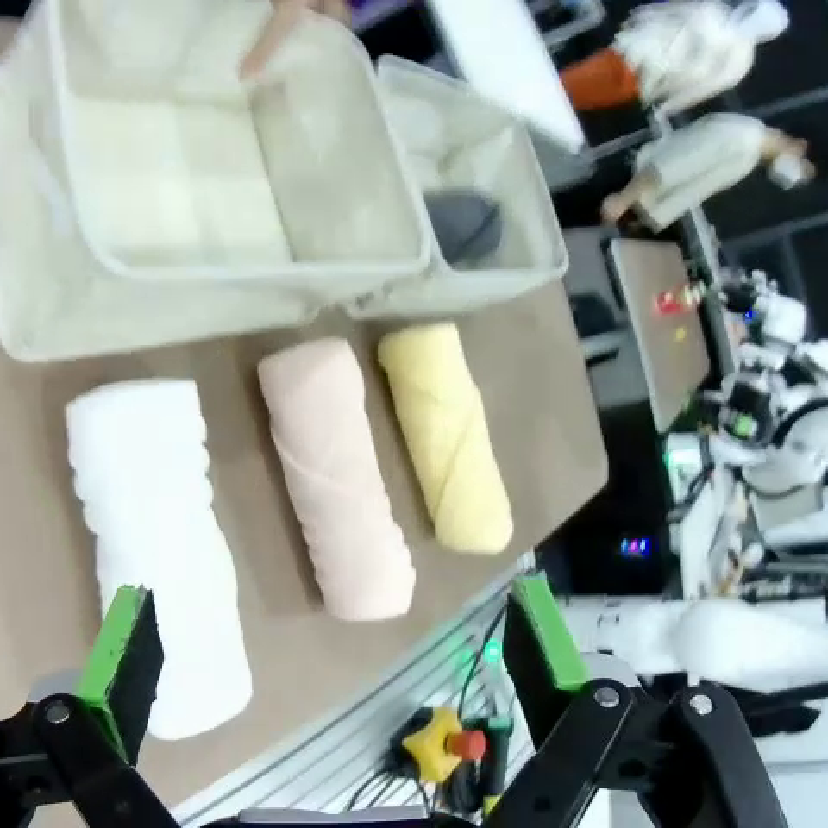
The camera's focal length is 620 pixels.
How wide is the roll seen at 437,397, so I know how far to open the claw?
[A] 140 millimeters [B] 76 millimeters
B
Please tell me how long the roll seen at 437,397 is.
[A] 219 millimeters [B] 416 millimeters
A
